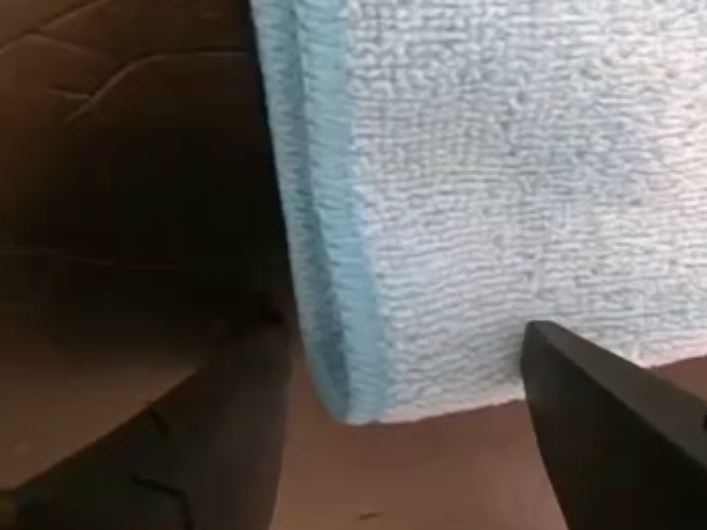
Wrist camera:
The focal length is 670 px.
Question: Sideways move to line up with the cloth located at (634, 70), please. Use inches.
Answer: 1.3 in right

